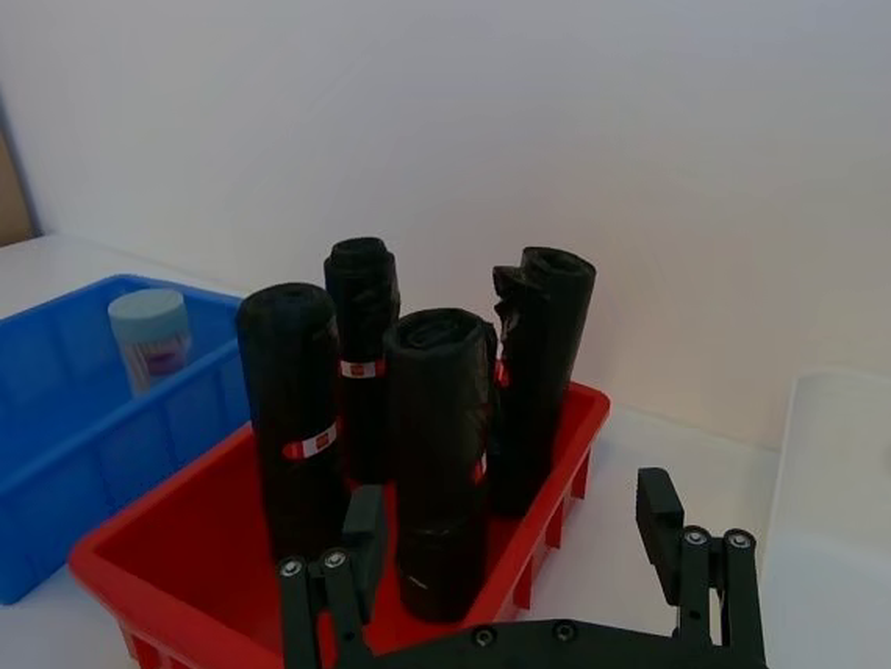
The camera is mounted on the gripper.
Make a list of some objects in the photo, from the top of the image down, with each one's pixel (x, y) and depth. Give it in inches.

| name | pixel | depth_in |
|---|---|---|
| black plastic bag roll | [360, 272] | 13.5 |
| black plastic bag roll | [541, 308] | 12.8 |
| small jar | [150, 329] | 17.1 |
| black plastic bag roll | [286, 338] | 10.8 |
| black plastic bag roll | [441, 363] | 10.0 |
| blue plastic basket | [75, 446] | 12.9 |

